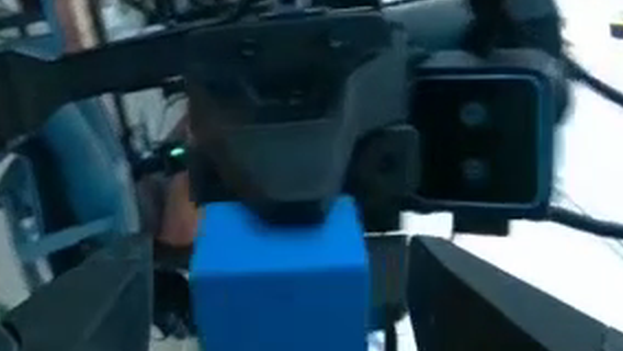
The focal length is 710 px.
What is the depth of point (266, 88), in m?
0.215
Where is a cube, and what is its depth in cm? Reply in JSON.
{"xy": [277, 301], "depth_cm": 12.1}
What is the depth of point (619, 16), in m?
3.179
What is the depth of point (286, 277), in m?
0.121
